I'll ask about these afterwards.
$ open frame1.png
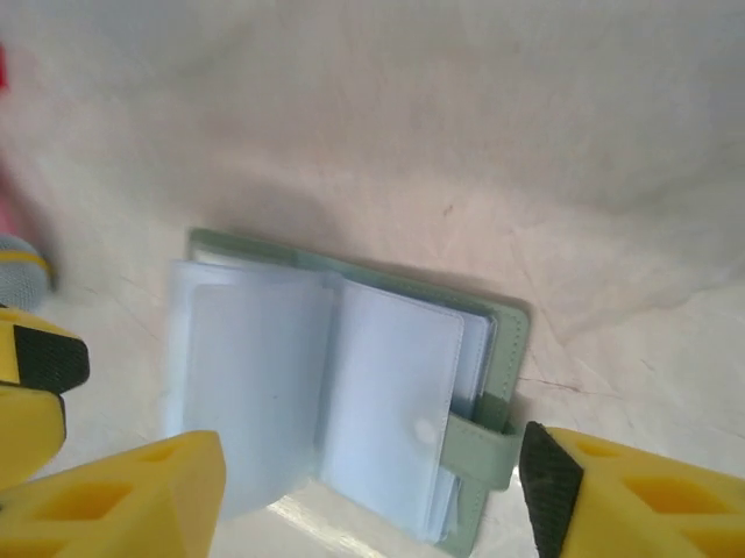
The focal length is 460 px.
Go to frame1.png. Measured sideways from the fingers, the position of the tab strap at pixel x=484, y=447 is 39 mm to the right.
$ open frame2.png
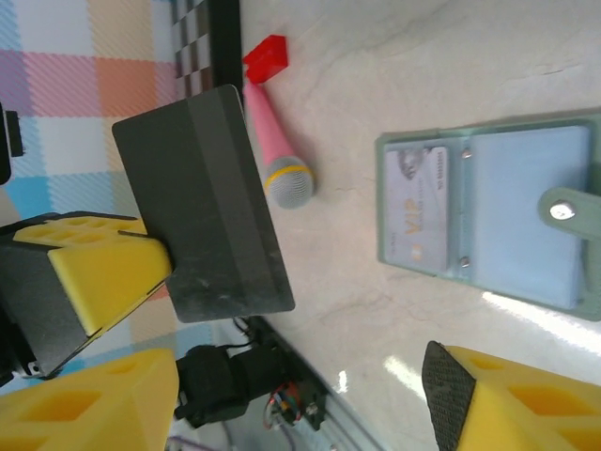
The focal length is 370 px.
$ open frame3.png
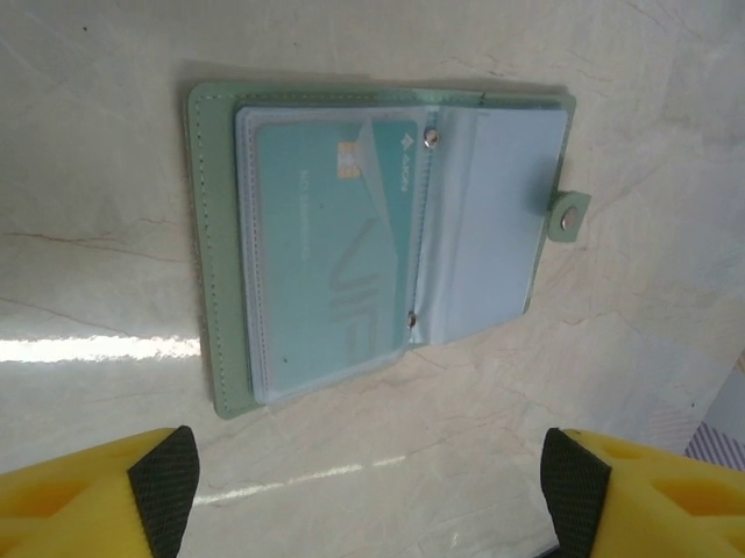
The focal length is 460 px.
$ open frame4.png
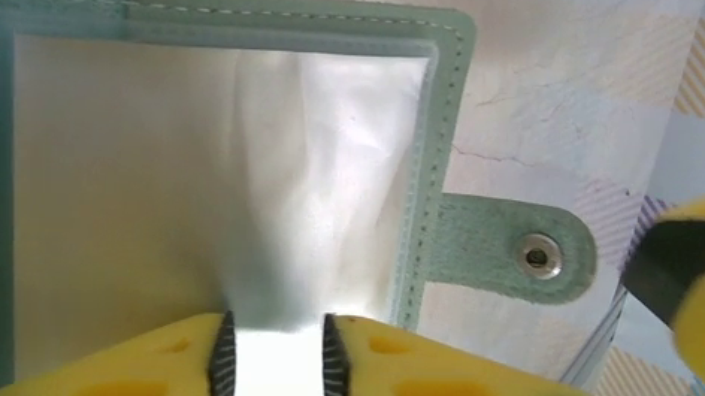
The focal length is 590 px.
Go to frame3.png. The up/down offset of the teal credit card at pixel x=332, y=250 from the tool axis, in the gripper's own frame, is 17 mm up.
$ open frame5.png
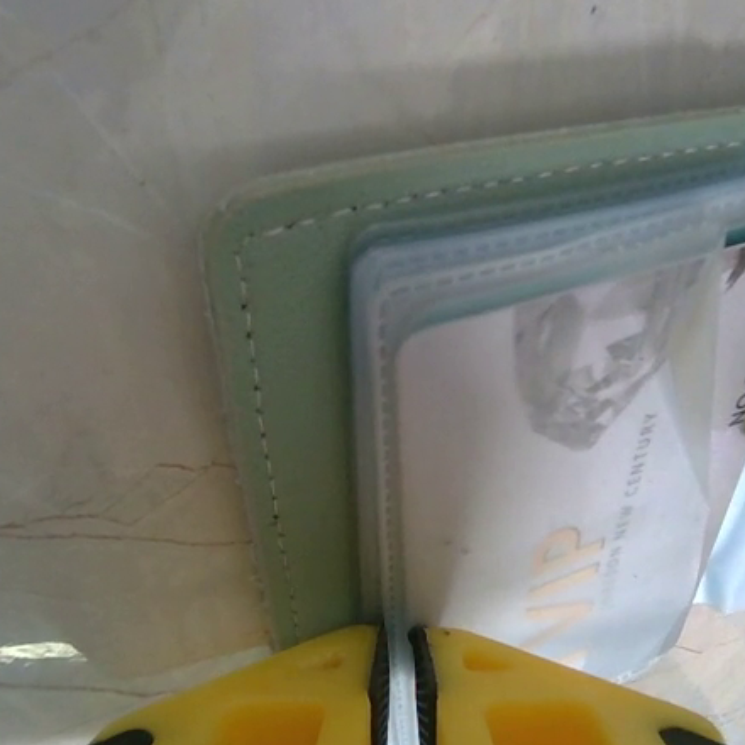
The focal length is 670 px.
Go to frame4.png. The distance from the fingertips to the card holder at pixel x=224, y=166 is 30 mm.
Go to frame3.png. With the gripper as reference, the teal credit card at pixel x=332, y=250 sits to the left.
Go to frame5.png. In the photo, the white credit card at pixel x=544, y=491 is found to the right of the gripper.
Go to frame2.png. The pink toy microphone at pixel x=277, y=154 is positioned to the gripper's left.
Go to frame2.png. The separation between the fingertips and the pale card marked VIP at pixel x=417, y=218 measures 200 mm.
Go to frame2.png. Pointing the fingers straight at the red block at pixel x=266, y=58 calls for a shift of 36 mm to the left and 60 mm up.
